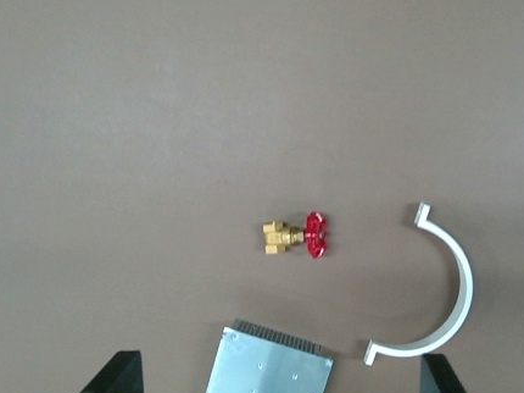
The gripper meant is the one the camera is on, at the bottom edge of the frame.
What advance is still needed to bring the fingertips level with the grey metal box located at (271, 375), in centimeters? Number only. 36.2
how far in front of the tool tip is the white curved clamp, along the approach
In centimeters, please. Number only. 37.2
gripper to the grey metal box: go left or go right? left
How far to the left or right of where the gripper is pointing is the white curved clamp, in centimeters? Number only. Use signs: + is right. 11.3
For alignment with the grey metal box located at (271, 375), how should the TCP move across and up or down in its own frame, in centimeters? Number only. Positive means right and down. (-3.6, 17.0)
